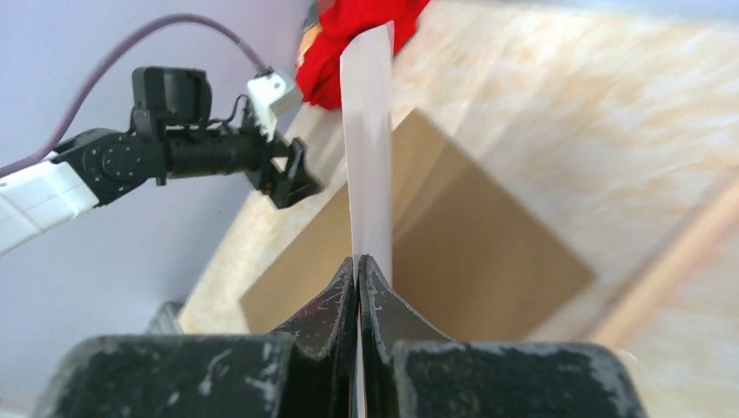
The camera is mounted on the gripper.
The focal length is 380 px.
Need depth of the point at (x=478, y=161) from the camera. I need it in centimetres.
42.9 centimetres.
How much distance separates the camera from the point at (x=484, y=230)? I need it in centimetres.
40.0 centimetres.
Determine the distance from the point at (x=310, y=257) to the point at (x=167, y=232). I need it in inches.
12.6 inches.
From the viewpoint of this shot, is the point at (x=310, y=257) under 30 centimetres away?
No.
